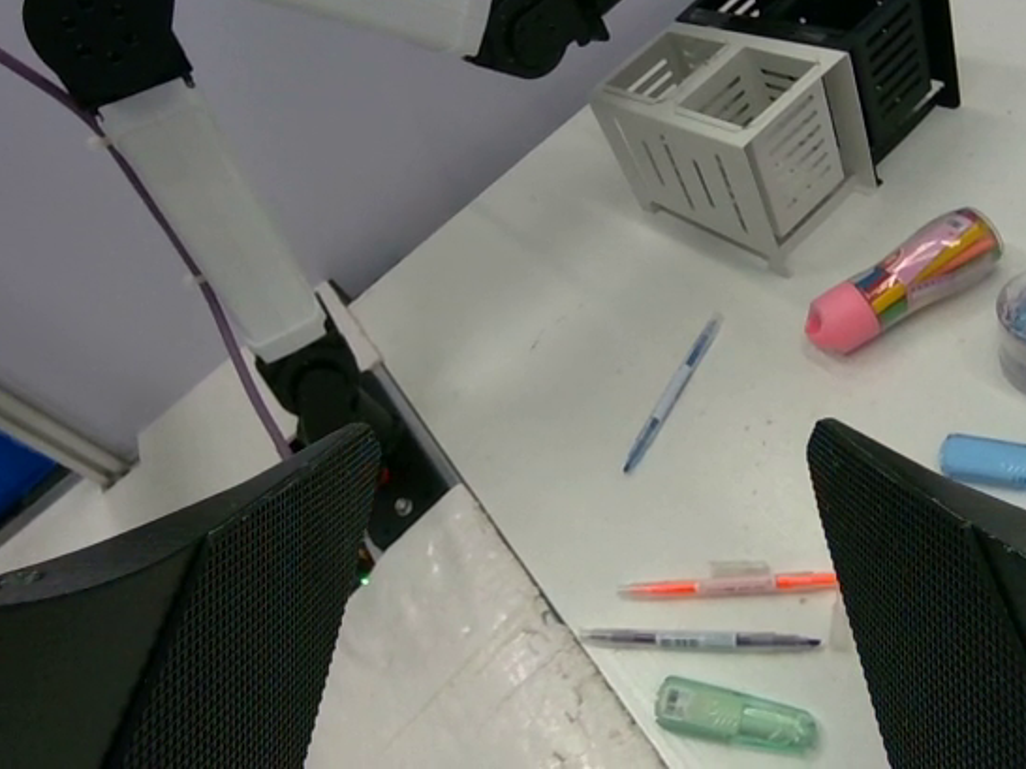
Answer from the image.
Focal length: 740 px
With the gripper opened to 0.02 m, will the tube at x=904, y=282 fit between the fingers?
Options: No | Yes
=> No
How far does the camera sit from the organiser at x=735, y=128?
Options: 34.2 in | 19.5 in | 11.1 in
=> 19.5 in
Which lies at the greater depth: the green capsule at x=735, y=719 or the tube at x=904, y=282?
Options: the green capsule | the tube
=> the tube
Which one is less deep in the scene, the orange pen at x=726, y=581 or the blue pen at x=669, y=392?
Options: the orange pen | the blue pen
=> the orange pen
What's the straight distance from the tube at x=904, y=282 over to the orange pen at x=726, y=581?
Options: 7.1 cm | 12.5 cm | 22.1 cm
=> 22.1 cm
